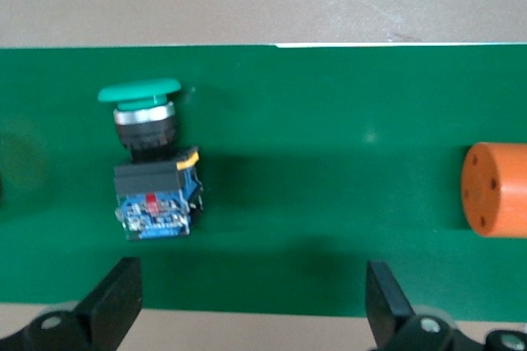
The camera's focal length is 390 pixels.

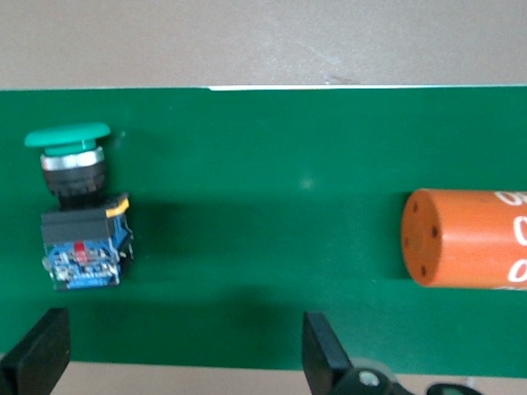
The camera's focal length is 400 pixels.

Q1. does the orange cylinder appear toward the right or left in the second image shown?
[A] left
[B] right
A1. [B] right

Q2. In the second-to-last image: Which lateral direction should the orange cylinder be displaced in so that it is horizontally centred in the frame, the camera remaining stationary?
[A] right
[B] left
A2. [B] left

